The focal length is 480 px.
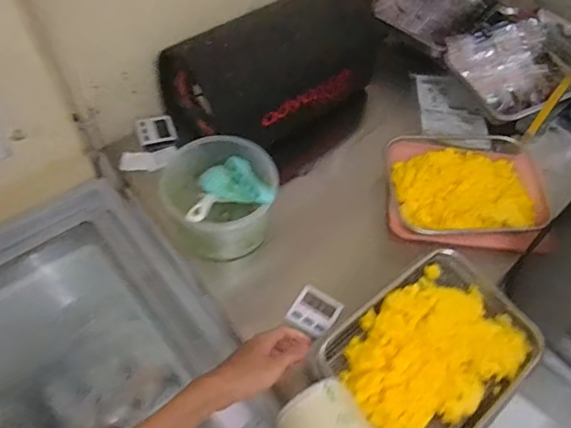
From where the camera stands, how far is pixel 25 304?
893mm

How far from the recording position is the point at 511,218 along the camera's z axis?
2.704ft

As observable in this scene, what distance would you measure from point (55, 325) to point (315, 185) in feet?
3.12

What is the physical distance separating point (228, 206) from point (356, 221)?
964 millimetres

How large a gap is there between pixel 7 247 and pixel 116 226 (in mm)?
165

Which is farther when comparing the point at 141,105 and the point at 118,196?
the point at 141,105

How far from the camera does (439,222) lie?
32.00 inches

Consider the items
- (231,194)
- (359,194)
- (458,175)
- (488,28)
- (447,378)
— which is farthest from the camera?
(359,194)

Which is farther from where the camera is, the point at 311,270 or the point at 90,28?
the point at 311,270

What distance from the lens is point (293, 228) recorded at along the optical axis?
172.9cm

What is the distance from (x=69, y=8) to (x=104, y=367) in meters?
0.62

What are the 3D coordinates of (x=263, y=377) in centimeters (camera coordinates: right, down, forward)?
(-2.2, 17.5, 52.9)

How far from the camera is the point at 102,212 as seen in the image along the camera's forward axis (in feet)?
2.77

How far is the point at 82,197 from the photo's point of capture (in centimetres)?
83.6

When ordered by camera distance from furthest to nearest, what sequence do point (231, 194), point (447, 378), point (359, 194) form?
point (359, 194), point (231, 194), point (447, 378)

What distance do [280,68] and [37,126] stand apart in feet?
1.35

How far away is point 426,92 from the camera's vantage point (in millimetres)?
1024

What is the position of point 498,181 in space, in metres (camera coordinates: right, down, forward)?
(0.395, -0.060, 0.862)

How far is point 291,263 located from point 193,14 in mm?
1031

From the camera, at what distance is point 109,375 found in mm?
919

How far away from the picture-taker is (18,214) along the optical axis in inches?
32.42

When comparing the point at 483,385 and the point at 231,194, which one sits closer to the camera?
the point at 483,385

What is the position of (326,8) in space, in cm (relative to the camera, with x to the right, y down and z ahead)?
(7.5, -37.4, 85.6)
